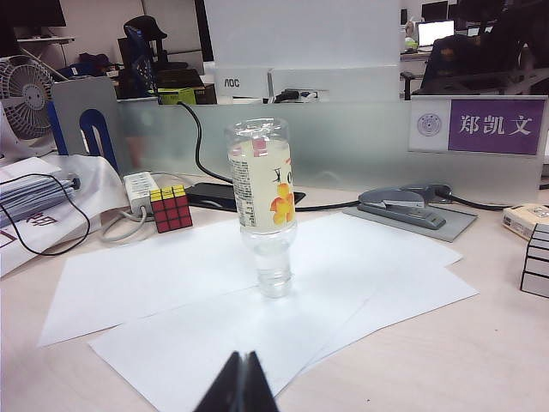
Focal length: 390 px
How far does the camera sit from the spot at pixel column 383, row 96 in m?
0.772 metres
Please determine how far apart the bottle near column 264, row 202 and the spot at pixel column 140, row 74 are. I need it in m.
0.826 metres
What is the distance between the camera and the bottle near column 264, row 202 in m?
0.394 metres
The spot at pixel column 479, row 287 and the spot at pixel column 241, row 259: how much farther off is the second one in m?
0.107 metres
